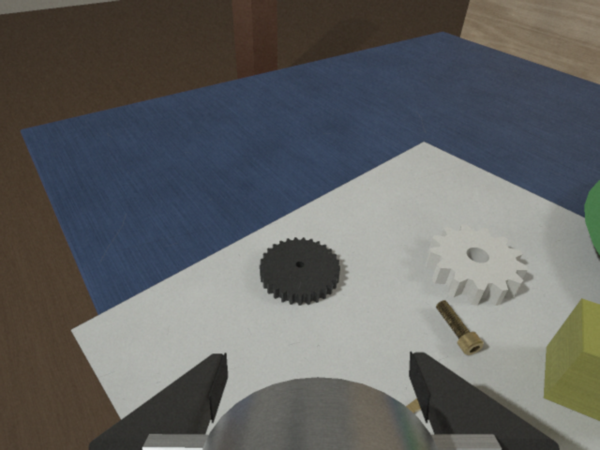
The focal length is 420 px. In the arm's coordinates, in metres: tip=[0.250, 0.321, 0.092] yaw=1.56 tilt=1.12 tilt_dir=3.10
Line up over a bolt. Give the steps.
Bolt: pixel (457, 326)
Where the gripper would land, going straight down: (311, 428)
Offset right in the image ≈ 0.084 m
Offset up in the image ≈ 0.055 m
Image right, in the arm's axes = (cos(yaw), sin(yaw)) = (cos(1.56), sin(1.56)) = (0.011, 1.000)
Image up, in the arm's axes = (-sin(yaw), cos(yaw)) = (-1.000, 0.011)
Move = offset right × image right + offset up × image up = 0.084 × (0.011, 1.000) + 0.055 × (-1.000, 0.011) = (-0.054, 0.085) m
Target = tip + move = (0.250, 0.321) + (-0.054, 0.085) = (0.196, 0.406) m
Distance to move = √((-0.054)² + 0.085²) = 0.101 m
Lined up before moving (within 0.02 m)? 0.101 ≥ 0.02, so no
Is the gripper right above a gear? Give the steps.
Gear: pixel (299, 271)
Where the gripper would land, going straight down: (311, 428)
Offset right in the image ≈ -0.007 m
Offset up in the image ≈ 0.095 m
Image right, in the arm's axes = (cos(yaw), sin(yaw)) = (cos(1.56), sin(1.56)) = (0.011, 1.000)
Image up, in the arm's axes = (-sin(yaw), cos(yaw)) = (-1.000, 0.011)
Move = offset right × image right + offset up × image up = -0.007 × (0.011, 1.000) + 0.095 × (-1.000, 0.011) = (-0.095, -0.006) m
Target = tip + move = (0.250, 0.321) + (-0.095, -0.006) = (0.155, 0.315) m
Distance to move = √((-0.095)² + (-0.006)²) = 0.095 m
Lined up (within 0.02 m)? 0.095 ≥ 0.02, so no
